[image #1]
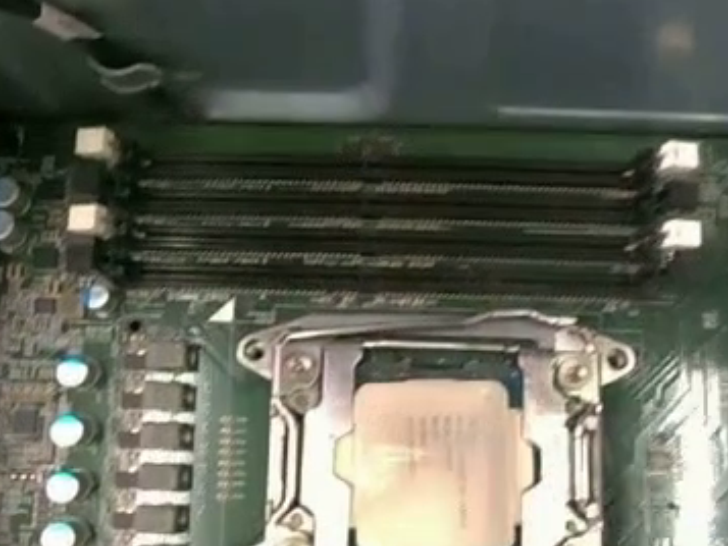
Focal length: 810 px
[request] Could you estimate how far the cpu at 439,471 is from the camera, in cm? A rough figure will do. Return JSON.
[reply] {"value_cm": 20}
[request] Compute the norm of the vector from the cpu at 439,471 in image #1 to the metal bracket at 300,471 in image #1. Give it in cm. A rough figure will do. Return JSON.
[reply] {"value_cm": 3}
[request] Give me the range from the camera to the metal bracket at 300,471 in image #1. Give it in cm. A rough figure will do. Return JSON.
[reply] {"value_cm": 20}
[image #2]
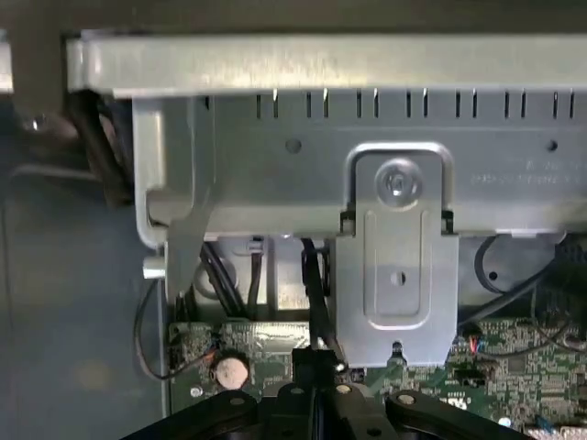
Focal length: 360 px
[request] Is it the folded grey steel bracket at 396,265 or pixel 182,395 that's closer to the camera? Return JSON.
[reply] {"value": "folded grey steel bracket at 396,265"}
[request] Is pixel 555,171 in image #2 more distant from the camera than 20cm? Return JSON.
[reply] {"value": false}
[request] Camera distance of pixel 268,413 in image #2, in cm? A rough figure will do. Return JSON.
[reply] {"value_cm": 10}
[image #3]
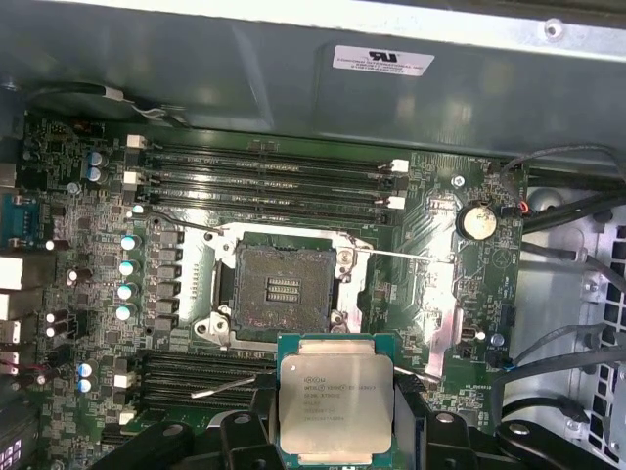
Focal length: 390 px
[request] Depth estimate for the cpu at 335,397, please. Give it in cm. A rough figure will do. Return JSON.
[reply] {"value_cm": 14}
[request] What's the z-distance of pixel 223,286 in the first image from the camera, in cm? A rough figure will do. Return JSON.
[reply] {"value_cm": 22}
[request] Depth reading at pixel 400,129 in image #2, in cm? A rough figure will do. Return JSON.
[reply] {"value_cm": 14}
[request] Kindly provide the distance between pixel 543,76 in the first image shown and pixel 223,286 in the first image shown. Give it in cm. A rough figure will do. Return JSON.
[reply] {"value_cm": 10}
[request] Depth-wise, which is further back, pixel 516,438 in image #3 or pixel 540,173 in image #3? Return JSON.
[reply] {"value": "pixel 540,173 in image #3"}
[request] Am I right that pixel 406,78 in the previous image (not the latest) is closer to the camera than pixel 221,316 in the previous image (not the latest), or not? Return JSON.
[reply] {"value": true}
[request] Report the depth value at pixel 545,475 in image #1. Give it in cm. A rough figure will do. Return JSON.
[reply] {"value_cm": 20}
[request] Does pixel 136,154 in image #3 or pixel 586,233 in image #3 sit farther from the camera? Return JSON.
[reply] {"value": "pixel 586,233 in image #3"}
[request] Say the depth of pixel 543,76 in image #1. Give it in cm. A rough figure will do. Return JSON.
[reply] {"value_cm": 20}
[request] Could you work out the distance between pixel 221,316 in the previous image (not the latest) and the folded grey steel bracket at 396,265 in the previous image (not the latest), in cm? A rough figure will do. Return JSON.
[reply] {"value_cm": 14}
